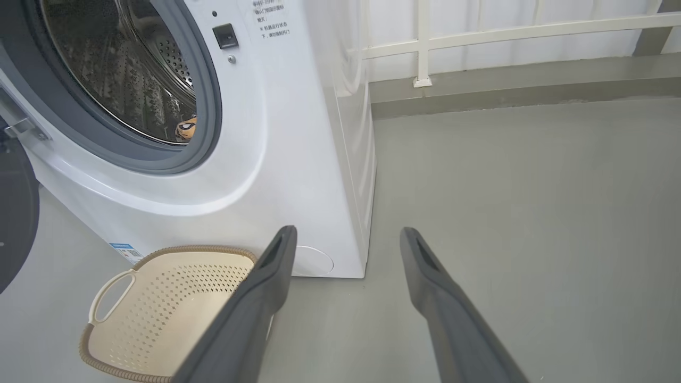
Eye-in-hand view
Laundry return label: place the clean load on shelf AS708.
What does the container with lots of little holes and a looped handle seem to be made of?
It seems to be made of plastic.
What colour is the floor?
The floor is grey.
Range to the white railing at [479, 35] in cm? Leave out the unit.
86.9
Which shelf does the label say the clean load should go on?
Shelf AS708.
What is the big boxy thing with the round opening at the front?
It is a front-loading washing machine.
